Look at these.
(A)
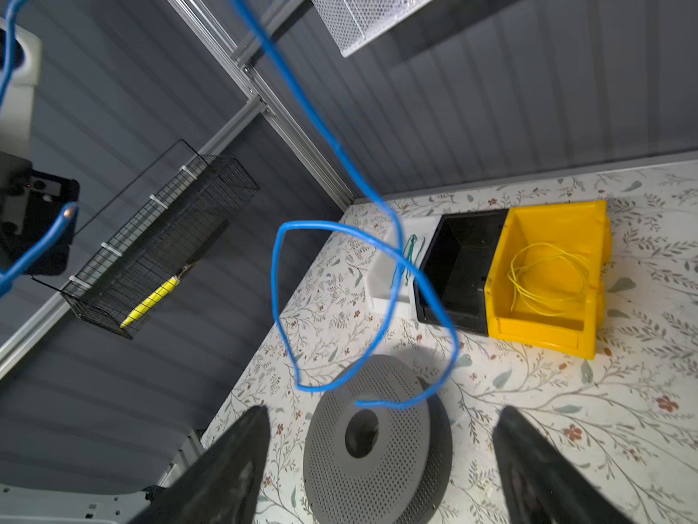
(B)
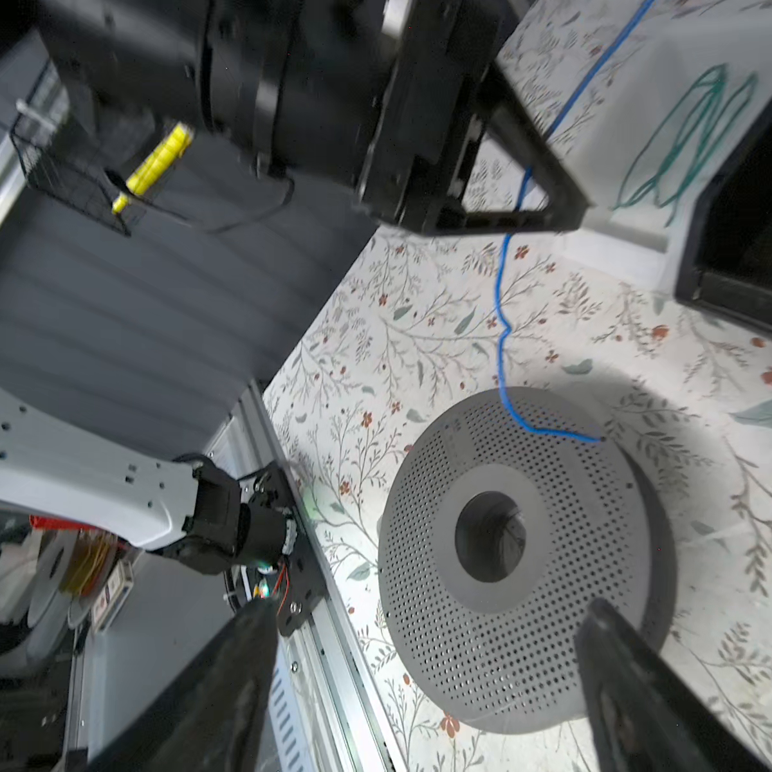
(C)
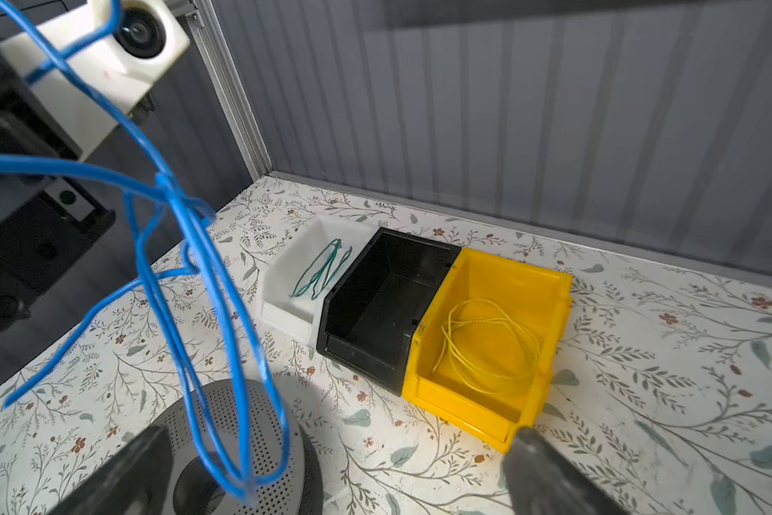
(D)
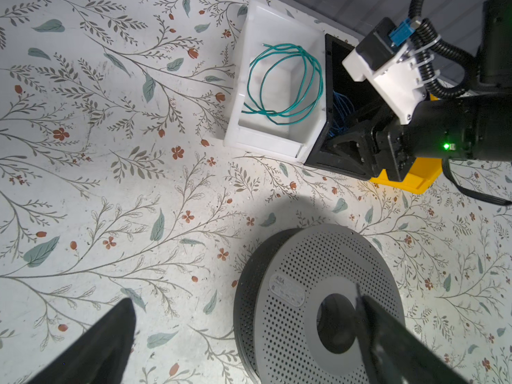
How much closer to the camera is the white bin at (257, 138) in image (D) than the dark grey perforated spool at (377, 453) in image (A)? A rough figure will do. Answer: 5 centimetres
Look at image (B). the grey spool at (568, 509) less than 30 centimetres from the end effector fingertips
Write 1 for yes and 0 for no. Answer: 1
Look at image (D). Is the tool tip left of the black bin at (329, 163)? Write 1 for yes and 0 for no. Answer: 1
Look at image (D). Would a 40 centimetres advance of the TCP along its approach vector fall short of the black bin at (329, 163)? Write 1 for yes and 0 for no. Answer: 0
